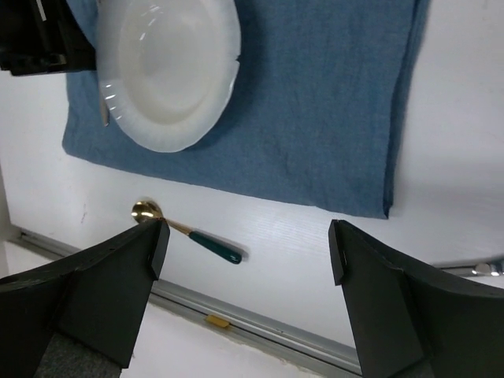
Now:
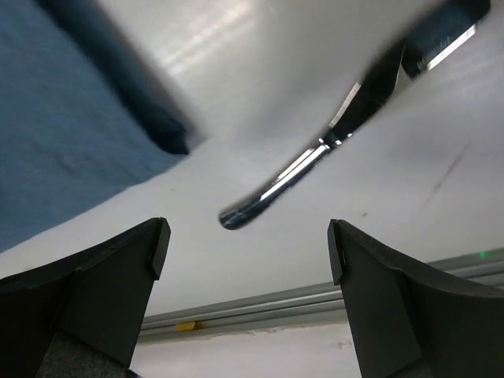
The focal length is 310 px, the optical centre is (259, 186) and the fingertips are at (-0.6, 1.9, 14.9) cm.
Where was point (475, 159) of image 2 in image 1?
out of view
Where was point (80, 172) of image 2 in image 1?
[294, 177]
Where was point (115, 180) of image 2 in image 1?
[314, 198]
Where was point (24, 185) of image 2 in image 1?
[241, 156]
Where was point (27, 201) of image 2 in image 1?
[230, 165]
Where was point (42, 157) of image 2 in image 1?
[276, 152]
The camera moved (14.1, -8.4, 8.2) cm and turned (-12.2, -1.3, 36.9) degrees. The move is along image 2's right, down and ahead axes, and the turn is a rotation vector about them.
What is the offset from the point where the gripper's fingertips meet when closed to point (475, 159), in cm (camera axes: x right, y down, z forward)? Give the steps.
Match in image 1: out of view, so can't triangulate
Depth ≈ 17.0 cm
Right of the camera ≈ 12.0 cm
Down from the camera ≈ -1.5 cm
From the fingertips = (right, down, depth) − fingertips = (12.0, -1.5, 17.0) − (-0.6, 1.9, 14.9) = (12.6, -3.4, 2.1) cm
Would the fingertips close on that exact spot? no
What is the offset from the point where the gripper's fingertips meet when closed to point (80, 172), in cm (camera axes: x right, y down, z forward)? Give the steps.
Match in image 1: (294, 177)
Lens distortion: small
With the camera's turn undone = (294, 177) rotated by (12.2, 1.3, -36.9) degrees = (268, 91)
Shift in x = 268 − 80 = 188 px
Pixels from centre = 268 − 259 = 9 px
Depth = (focal length × move right − pixels from centre × move ahead) / shift = (310 × 14.1 − 9 × 8.2) / 188 = (4371 − 73.8) / 188 = 4297.2 / 188 = 22.9 cm
Right of the camera = (x − centre x) × depth / focal length = (80 − 259) × 22.9 / 310 = -13.2 cm
Down from the camera = (y − centre y) × depth / focal length = (172 − 186) × 22.9 / 310 = -1.0 cm
From the fingertips = (right, down, depth) − fingertips = (-13.2, -1.0, 22.9) − (-0.6, 1.9, 14.9) = (-12.6, -2.9, 8.0) cm
Would the fingertips close on that exact spot? no
